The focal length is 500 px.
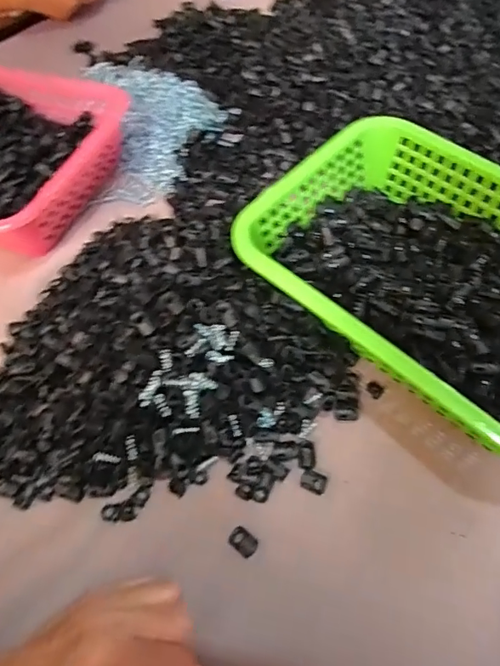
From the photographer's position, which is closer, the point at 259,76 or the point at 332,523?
the point at 332,523

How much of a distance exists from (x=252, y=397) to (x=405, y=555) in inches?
5.93

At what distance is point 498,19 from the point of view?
1.935 feet

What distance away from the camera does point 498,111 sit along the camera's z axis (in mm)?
491

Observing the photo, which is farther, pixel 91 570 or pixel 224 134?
pixel 224 134

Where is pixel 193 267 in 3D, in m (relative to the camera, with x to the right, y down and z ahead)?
(-0.048, -0.056, 0.421)

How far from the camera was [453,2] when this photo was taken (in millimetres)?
601

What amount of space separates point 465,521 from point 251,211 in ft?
0.935

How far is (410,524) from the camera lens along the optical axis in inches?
14.42

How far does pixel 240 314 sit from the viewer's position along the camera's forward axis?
1.300ft

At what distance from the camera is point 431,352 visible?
0.381 meters

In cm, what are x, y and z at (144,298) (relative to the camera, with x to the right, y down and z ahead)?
(-8.4, -2.9, 40.1)

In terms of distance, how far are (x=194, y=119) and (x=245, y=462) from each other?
39.4 cm

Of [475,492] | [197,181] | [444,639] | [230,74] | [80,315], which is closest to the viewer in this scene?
[444,639]

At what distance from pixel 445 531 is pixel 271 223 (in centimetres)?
27.2

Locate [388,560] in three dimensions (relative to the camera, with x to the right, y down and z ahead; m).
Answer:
(0.095, 0.155, 0.358)

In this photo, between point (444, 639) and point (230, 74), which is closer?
point (444, 639)

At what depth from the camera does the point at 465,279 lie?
410mm

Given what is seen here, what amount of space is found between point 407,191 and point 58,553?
440 mm

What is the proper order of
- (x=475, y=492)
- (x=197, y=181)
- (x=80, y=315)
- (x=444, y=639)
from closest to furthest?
(x=444, y=639) < (x=475, y=492) < (x=80, y=315) < (x=197, y=181)

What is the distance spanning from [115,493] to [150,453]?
0.141 ft

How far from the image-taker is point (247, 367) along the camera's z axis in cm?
38.9

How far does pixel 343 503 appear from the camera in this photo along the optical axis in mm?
375
